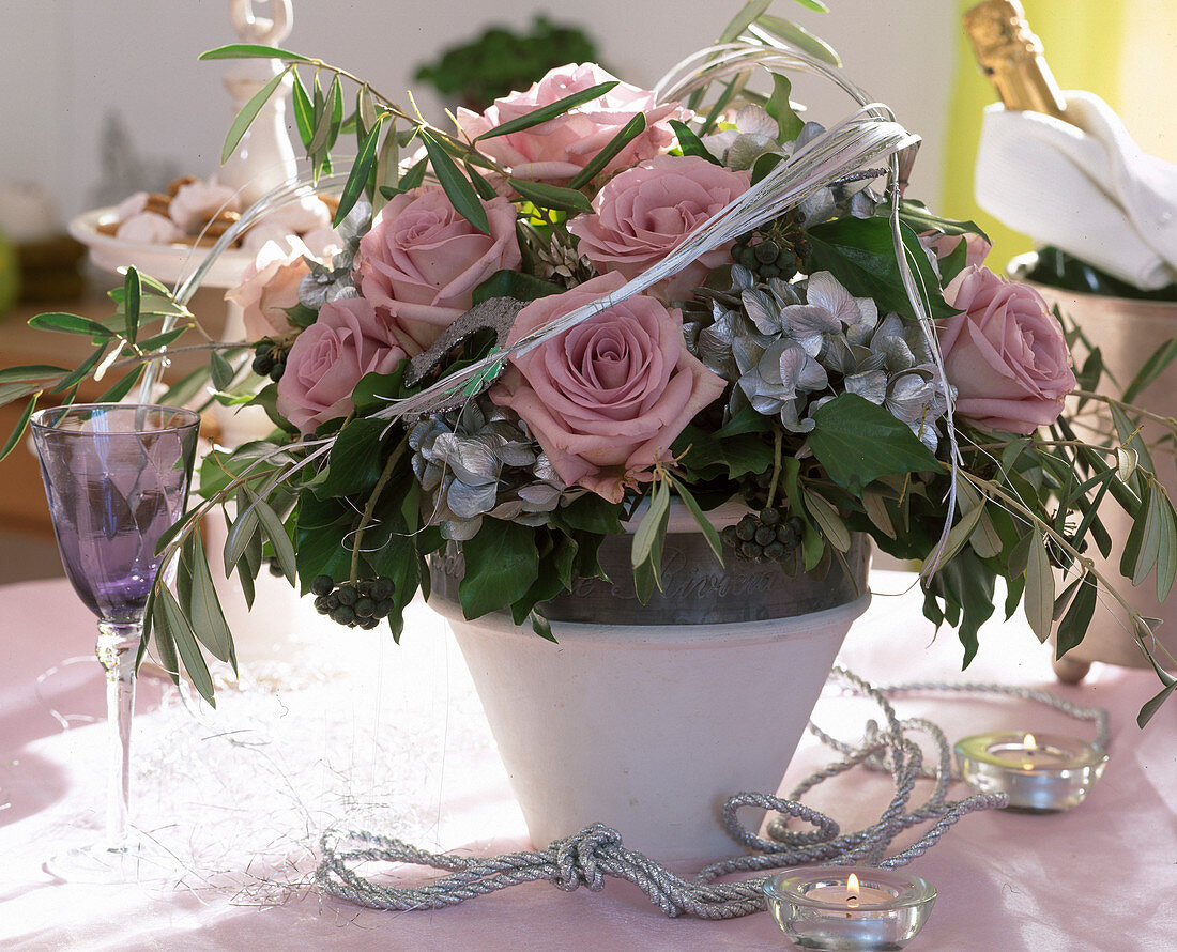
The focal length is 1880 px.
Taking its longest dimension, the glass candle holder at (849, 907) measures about 0.060 m.
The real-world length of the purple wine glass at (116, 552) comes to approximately 0.190 m.
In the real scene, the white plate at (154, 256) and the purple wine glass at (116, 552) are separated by 0.271 m, point to point.
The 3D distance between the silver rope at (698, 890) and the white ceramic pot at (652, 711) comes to 0.071 m.
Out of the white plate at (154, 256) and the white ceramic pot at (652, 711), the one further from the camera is the white plate.
